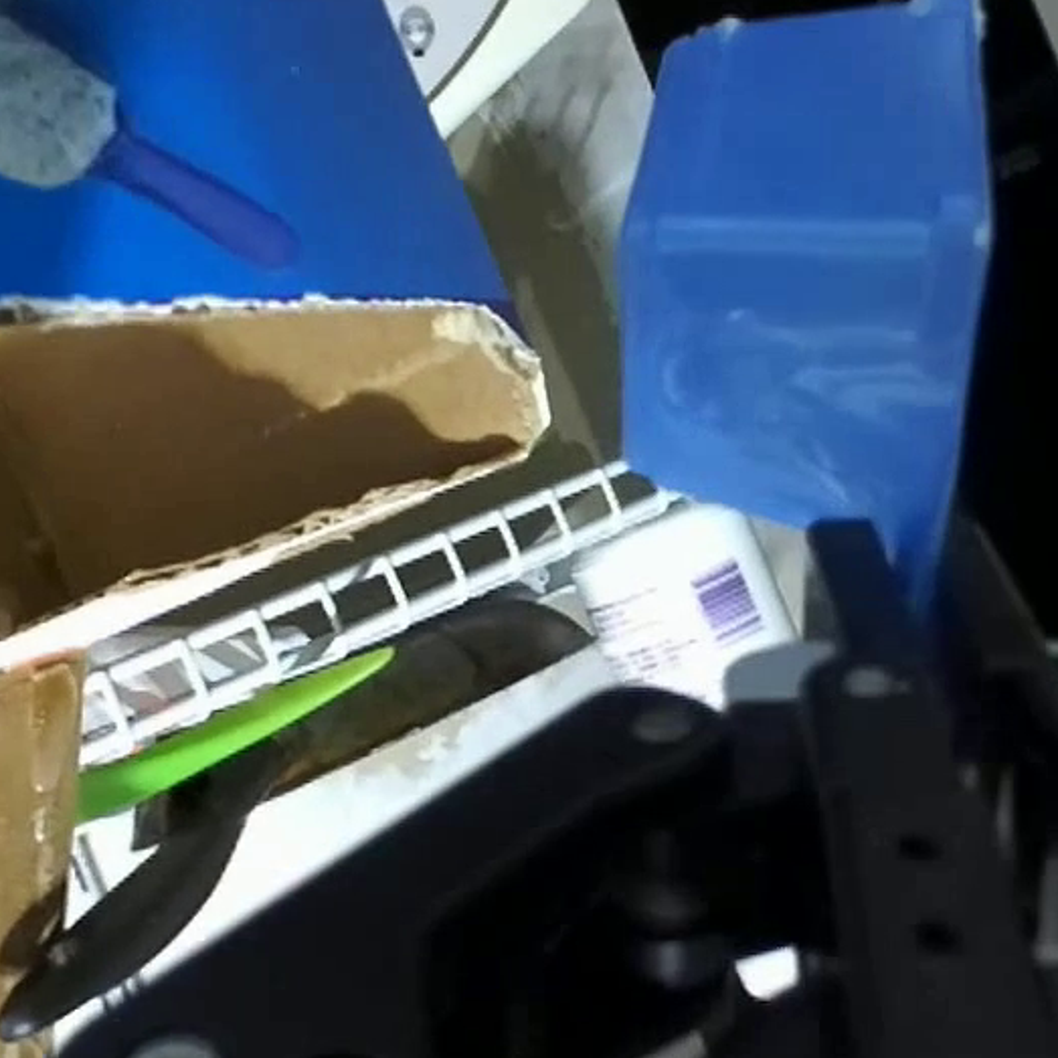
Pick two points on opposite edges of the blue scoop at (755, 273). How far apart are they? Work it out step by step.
Physical size ≈ 4.0 cm
Endpoints: (618, 254), (981, 306)
Size in pixels = √((981 - 618)² + (306 - 254)²) = 367 px
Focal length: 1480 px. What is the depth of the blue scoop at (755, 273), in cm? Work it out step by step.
Depth = focal length × physical size / size in pixels = 1480 × 4.0 / 367 = 16.1 cm
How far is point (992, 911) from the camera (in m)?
0.091
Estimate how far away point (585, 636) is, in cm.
62.2
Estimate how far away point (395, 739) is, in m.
0.525
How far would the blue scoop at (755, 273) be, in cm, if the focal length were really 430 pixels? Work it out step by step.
Depth = focal length × physical size / size in pixels = 430 × 4.0 / 367 = 4.7 cm
